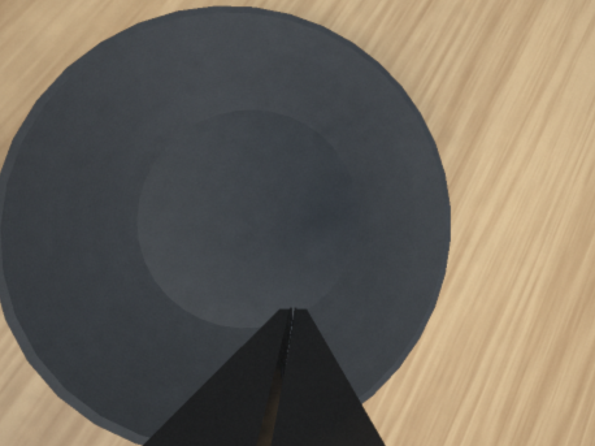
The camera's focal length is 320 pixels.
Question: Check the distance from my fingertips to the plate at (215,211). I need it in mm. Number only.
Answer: 60

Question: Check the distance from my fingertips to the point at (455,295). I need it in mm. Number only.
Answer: 105

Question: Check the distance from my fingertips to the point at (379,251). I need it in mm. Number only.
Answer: 59

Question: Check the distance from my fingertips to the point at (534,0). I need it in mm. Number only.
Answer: 247

